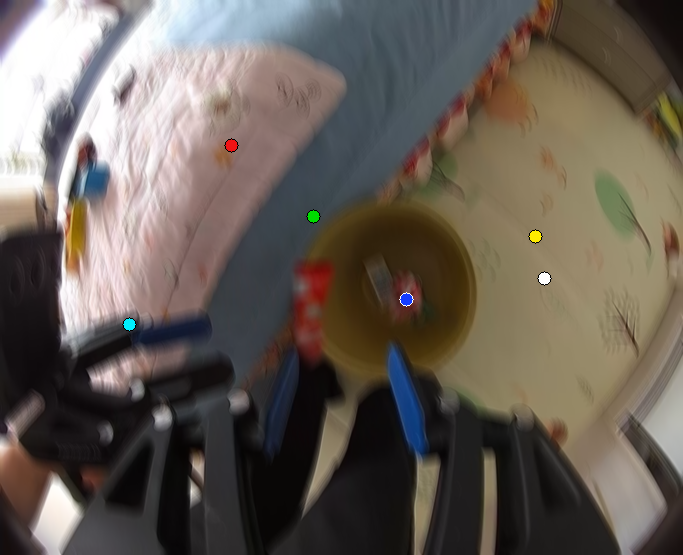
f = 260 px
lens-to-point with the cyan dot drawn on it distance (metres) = 0.14
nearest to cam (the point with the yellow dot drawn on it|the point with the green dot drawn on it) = point with the green dot drawn on it
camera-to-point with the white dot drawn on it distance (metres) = 0.50
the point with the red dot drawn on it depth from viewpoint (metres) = 0.18
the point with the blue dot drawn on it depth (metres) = 0.60
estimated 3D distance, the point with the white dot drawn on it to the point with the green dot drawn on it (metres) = 0.57
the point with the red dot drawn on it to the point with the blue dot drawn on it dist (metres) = 0.51
